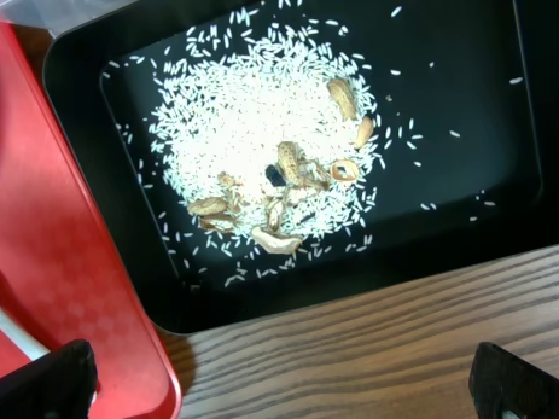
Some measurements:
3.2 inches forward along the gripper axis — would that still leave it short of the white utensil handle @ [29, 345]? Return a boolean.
True
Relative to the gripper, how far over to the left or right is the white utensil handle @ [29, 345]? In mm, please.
195 millimetres to the left
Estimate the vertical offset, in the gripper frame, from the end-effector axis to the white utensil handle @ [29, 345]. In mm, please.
143 millimetres down
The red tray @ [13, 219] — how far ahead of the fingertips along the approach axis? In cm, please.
18.1 centimetres
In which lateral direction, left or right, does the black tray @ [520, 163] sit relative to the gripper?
Right
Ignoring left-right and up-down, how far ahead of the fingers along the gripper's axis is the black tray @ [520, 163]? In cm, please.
15.8 centimetres
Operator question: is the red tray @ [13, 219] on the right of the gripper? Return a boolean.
False
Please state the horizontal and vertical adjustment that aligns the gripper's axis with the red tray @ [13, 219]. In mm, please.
195 millimetres to the left, then 47 millimetres down
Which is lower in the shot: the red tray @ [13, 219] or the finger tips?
The finger tips
